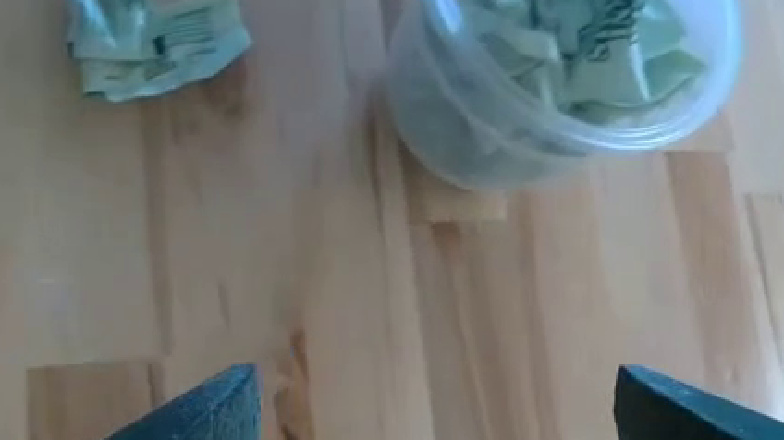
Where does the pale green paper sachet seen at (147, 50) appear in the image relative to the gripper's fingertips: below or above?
above
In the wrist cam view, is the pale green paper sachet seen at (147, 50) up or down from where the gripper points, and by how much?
0.059 meters up
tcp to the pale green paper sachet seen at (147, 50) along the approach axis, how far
about 0.131 meters
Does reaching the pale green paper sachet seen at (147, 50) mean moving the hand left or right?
left
